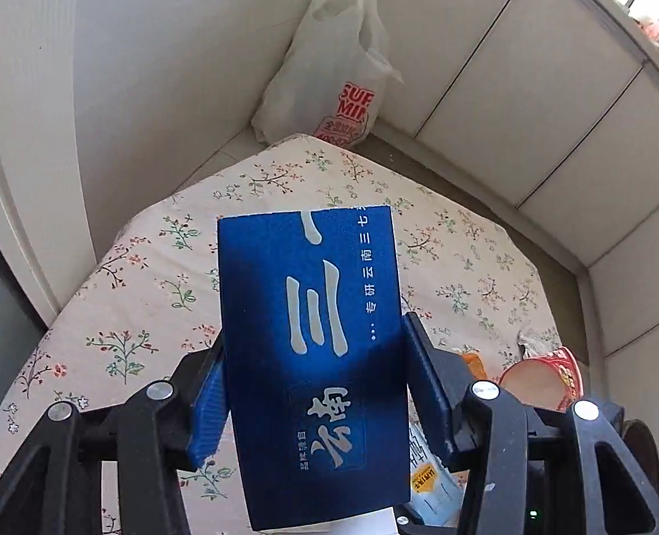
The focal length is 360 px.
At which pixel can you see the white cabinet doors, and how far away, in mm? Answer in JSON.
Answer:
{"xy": [532, 84], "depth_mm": 718}

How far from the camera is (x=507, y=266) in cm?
50.0

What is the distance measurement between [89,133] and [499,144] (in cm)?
96.0

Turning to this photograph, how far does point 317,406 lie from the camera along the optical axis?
99mm

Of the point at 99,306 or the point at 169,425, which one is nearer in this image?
the point at 169,425

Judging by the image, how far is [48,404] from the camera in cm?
18.3

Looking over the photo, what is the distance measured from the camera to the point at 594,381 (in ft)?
2.702

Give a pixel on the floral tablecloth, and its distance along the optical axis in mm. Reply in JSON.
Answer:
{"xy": [145, 309], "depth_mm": 260}

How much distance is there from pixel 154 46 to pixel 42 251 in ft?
0.950

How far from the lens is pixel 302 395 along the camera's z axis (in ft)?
0.323

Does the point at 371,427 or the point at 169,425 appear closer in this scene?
the point at 169,425

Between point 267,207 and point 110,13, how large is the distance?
0.879 feet

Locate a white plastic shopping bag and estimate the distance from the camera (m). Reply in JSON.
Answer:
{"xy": [330, 67], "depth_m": 0.671}

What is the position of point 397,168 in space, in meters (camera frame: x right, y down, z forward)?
(0.195, -0.278, 0.973)

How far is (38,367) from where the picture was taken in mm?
191

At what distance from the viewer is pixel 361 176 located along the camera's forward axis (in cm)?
46.6

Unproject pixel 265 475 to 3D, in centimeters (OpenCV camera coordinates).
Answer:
(-1.9, 6.3, 9.4)

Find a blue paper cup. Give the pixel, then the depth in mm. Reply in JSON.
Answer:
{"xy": [316, 361], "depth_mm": 100}

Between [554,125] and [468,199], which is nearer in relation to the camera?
[554,125]

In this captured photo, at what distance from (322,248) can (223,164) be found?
692 millimetres

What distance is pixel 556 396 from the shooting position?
0.917 ft
